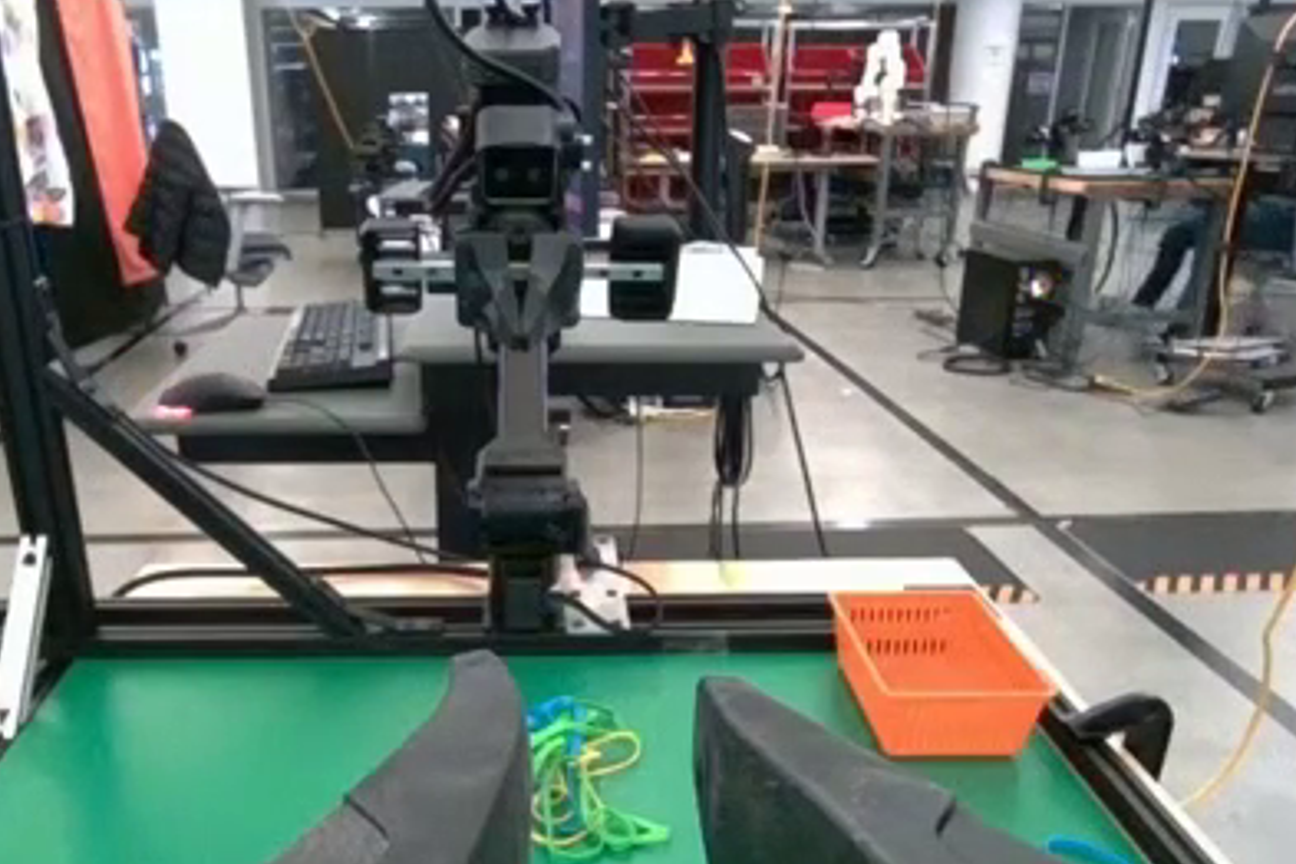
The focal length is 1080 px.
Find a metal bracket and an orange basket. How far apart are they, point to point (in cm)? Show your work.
Metal bracket: pixel (34, 562), depth ~ 78.4 cm
Orange basket: pixel (957, 700), depth ~ 68.2 cm
Offset in the image plane ~ 63.9 cm
Depth offset = 78.4 - 68.2 = 10.2 cm
Distance = sqrt(offset in the image plane**2 + depth offset**2) = sqrt(63.9**2 + 10.2**2) = 64.7 cm
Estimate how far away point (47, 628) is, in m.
0.81
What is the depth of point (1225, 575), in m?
2.80
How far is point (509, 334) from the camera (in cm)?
58.2
